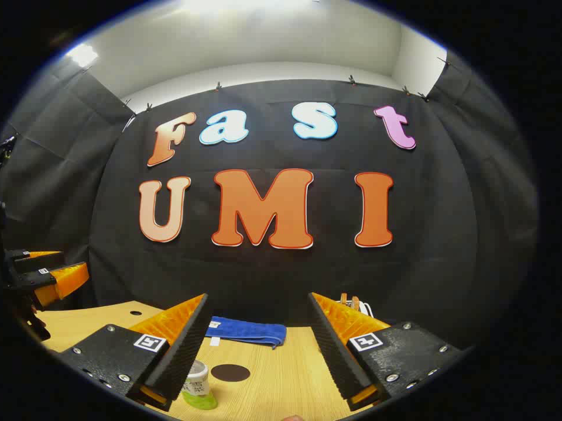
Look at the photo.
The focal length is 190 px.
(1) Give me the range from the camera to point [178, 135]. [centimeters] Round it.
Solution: 77 centimeters
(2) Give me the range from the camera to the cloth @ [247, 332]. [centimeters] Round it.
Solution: 46 centimeters
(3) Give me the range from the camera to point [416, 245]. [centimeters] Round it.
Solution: 53 centimeters
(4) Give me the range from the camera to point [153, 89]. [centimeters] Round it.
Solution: 100 centimeters
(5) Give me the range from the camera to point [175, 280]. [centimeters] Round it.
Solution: 59 centimeters
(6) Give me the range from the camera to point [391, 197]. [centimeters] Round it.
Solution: 58 centimeters
